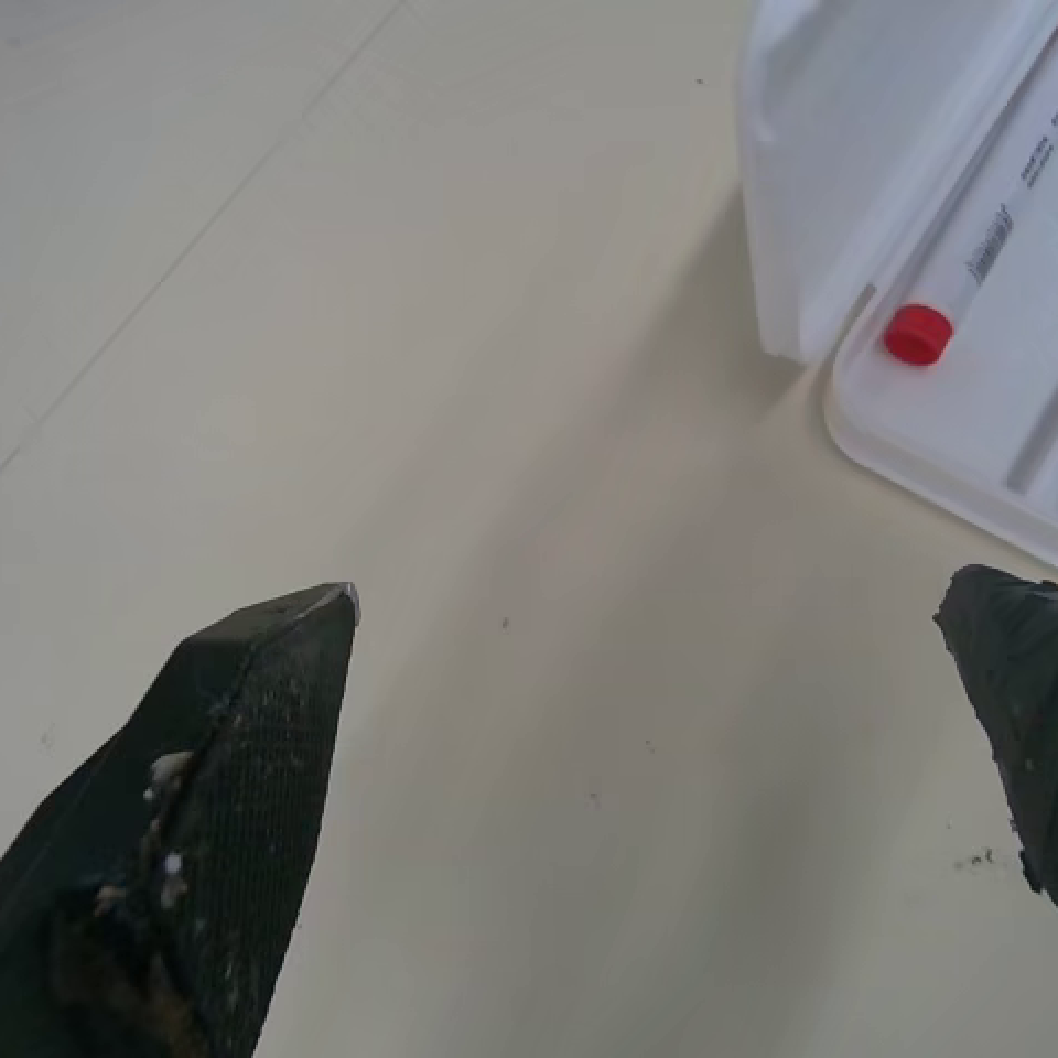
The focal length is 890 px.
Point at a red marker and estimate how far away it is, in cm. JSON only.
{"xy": [984, 221], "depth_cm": 20.5}
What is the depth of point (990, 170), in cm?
20.9
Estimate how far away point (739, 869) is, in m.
0.181
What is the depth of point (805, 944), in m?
0.173
